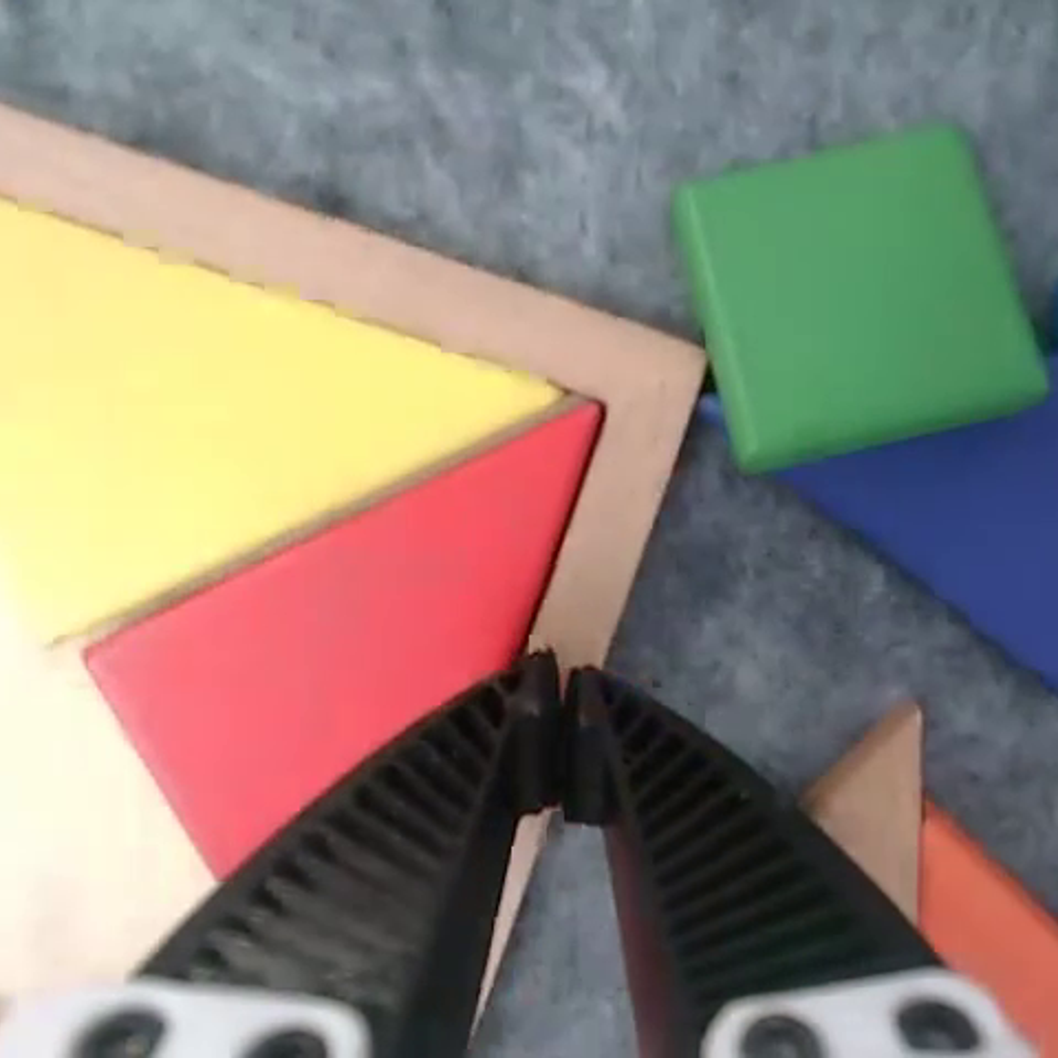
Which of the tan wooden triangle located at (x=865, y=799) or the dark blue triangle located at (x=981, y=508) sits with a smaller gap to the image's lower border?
The tan wooden triangle
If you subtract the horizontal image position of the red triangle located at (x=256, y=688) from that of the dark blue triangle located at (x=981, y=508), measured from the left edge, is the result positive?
Yes
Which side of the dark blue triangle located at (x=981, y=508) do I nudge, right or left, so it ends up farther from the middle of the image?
Left
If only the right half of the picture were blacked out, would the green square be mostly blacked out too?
Yes
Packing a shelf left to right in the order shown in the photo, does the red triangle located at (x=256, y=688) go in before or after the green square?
Before
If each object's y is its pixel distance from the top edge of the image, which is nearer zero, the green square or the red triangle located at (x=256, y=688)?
The green square
